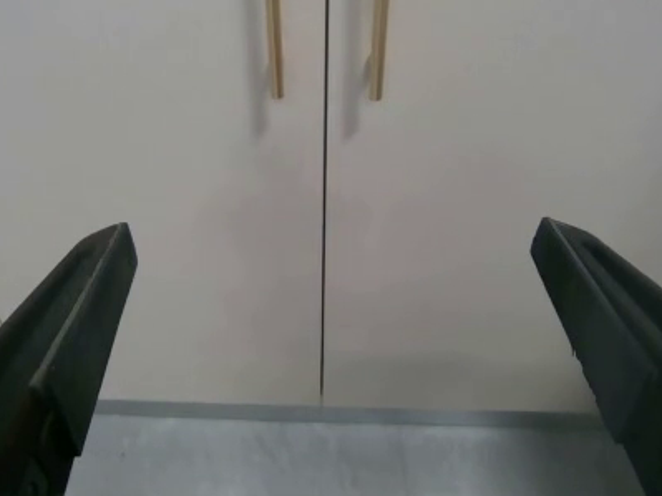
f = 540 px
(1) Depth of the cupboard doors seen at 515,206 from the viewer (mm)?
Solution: Approximately 552 mm.
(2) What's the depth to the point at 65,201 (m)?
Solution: Approximately 0.545 m.
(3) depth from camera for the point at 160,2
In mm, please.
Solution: Approximately 429 mm.
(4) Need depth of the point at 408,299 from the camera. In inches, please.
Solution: Approximately 24.9 in.
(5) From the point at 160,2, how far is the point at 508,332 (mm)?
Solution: Approximately 517 mm.
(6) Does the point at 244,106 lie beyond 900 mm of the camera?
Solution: No.
